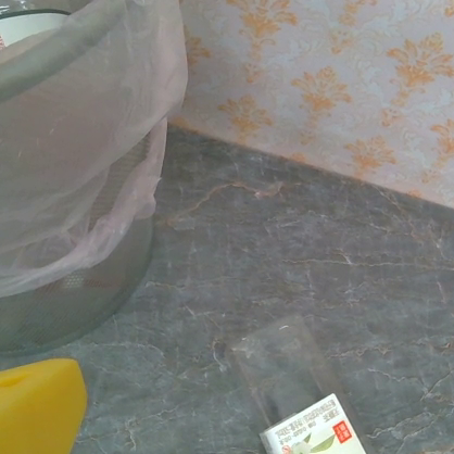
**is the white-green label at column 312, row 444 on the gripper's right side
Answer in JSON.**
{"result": true}

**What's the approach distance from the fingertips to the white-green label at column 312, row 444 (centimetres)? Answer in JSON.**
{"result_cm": 13.4}

